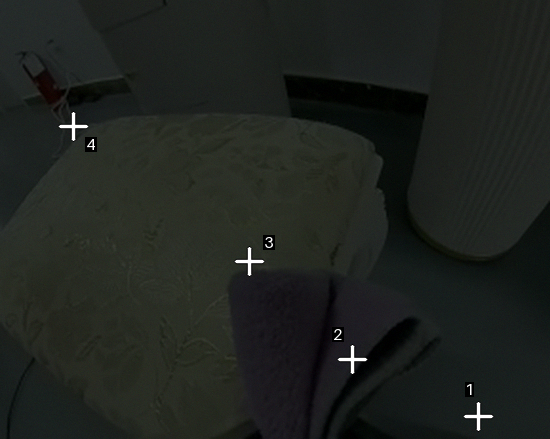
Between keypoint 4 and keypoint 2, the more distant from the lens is keypoint 4.
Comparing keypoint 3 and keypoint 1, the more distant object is keypoint 1.
